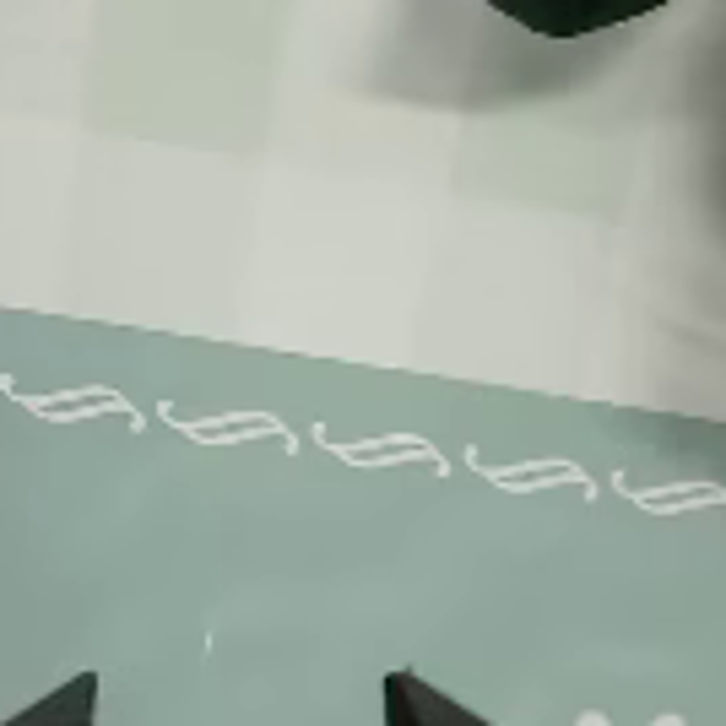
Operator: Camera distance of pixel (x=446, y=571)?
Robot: 30 centimetres.
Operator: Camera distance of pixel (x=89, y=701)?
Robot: 18 centimetres.
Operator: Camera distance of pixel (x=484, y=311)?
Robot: 29 centimetres.
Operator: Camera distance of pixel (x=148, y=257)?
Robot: 27 centimetres.
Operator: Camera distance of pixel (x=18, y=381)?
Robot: 27 centimetres.
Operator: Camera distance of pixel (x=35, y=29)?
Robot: 26 centimetres.
